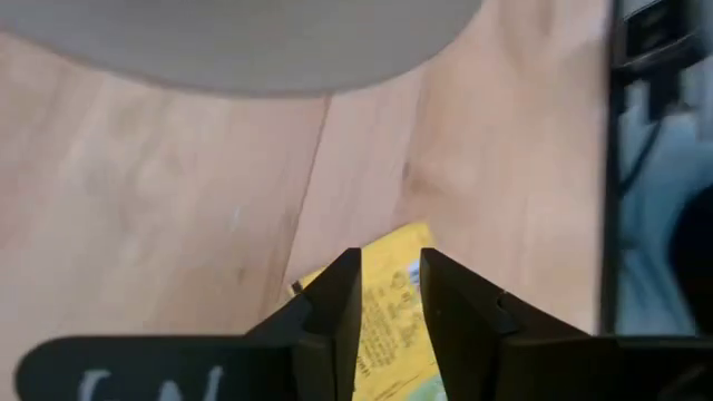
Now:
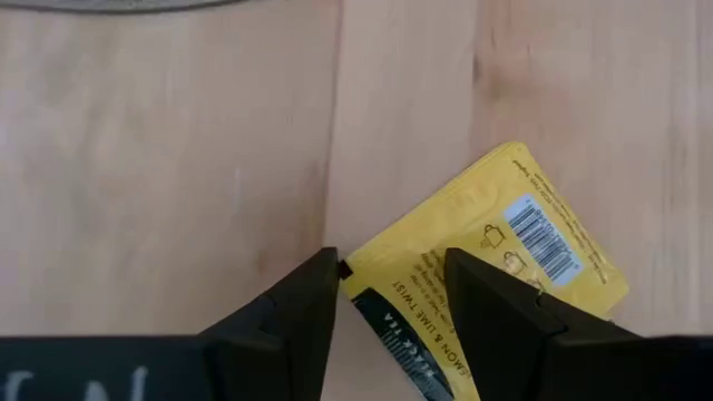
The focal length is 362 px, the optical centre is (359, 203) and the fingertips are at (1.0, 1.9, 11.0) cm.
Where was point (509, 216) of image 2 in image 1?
[410, 270]
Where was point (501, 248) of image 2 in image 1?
[402, 290]
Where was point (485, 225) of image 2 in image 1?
[395, 273]
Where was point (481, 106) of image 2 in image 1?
[405, 194]
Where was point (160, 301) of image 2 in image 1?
[162, 297]
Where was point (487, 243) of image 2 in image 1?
[394, 284]
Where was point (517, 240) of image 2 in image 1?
[412, 286]
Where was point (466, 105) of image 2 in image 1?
[395, 191]
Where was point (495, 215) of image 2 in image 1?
[402, 267]
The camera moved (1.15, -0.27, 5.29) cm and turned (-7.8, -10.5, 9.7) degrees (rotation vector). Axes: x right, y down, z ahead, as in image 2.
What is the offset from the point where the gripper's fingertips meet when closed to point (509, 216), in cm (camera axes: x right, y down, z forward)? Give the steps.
Match in image 1: (410, 270)
Lens distortion: small
With the camera's turn undone = (410, 270) rotated by (7.8, 10.5, -9.7) degrees = (486, 206)
Disparity in x = 486 − 509 = -23 px
Pixels from centre = 486 − 359 = 127 px
Depth = (focal length × move right − pixels from centre × move ahead) ÷ disparity = (362 × 1.15 − 127 × 5.29) ÷ (-23) = (416.3 − 671.83) ÷ (-23) = -255.53 ÷ (-23) = 11.1 cm
Right of the camera = (x − centre x) × depth ÷ focal length = (509 − 359) × 11.1 ÷ 362 = 4.6 cm
Down from the camera = (y − centre y) × depth ÷ focal length = (216 − 203) × 11.1 ÷ 362 = 0.4 cm
From the fingertips = (right, down, depth) − fingertips = (4.6, 0.4, 11.1) − (1.0, 1.9, 11.0) = (3.6, -1.5, 0.1) cm
Would closing now pinch that exact spot? maybe
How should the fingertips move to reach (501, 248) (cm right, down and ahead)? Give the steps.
Match in image 1: (402, 290)
Lens distortion: small
With the camera's turn undone = (402, 290) rotated by (7.8, 10.5, -9.7) degrees = (480, 228)
Disparity in x = 480 − 501 = -21 px
Pixels from centre = 480 − 359 = 121 px
Depth = (focal length × move right − pixels from centre × move ahead) ÷ disparity = (362 × 1.15 − 121 × 5.29) ÷ (-21) = (416.3 − 640.09) ÷ (-21) = -223.79 ÷ (-21) = 10.7 cm
Right of the camera = (x − centre x) × depth ÷ focal length = (501 − 359) × 10.7 ÷ 362 = 4.2 cm
Down from the camera = (y − centre y) × depth ÷ focal length = (248 − 203) × 10.7 ÷ 362 = 1.3 cm
From the fingertips = (right, down, depth) − fingertips = (4.2, 1.3, 10.7) − (1.0, 1.9, 11.0) = (3.2, -0.6, -0.3) cm
Would closing now pinch that exact spot? maybe
